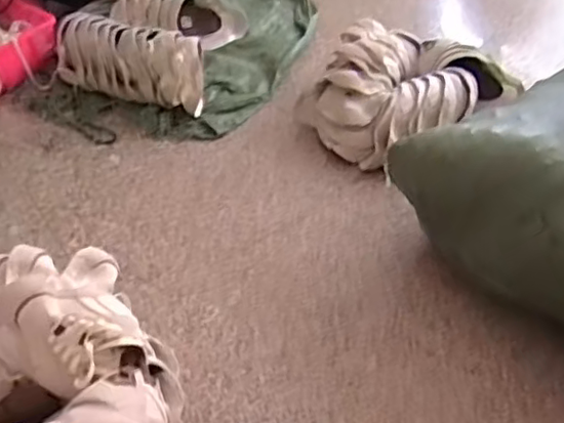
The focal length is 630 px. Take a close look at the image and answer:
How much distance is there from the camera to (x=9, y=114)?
1607mm

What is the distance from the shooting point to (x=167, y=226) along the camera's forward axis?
1.333 metres

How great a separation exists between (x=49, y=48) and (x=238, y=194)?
69.7cm

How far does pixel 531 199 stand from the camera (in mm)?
992

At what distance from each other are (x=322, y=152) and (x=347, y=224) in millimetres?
237

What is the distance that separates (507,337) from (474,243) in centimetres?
18.0

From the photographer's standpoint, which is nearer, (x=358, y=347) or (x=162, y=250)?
(x=358, y=347)

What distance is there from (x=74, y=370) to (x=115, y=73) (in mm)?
971

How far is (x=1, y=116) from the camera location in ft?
5.268

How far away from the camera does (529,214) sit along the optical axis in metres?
0.998

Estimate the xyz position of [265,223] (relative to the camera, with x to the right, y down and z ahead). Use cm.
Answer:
(-3.4, 2.6, 133.0)

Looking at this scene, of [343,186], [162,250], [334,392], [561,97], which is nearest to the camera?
[334,392]

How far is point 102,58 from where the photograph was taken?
1.617 meters

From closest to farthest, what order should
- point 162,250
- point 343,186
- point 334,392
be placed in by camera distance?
point 334,392 < point 162,250 < point 343,186

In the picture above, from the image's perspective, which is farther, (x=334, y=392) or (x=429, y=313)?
(x=429, y=313)

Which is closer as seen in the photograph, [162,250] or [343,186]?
[162,250]

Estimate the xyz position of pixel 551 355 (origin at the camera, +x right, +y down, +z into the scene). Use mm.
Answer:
(464, 249, 1052)

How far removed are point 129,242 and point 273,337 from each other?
1.246 ft

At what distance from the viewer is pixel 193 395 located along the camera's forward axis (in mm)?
1042

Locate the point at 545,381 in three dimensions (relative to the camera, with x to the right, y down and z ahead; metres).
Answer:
(0.448, 0.290, 1.038)

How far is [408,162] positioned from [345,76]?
1.434 feet

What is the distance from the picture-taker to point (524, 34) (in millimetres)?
1981

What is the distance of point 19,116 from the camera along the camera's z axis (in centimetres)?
160.3
